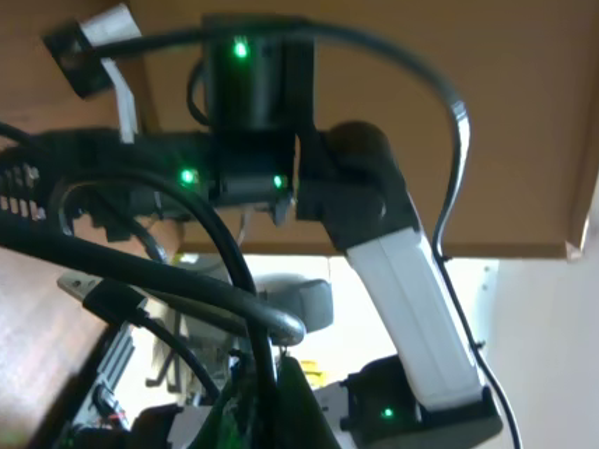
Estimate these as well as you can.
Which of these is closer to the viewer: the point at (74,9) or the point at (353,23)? the point at (74,9)
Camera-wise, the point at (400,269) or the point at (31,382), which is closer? the point at (400,269)
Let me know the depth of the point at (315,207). 28.9 cm
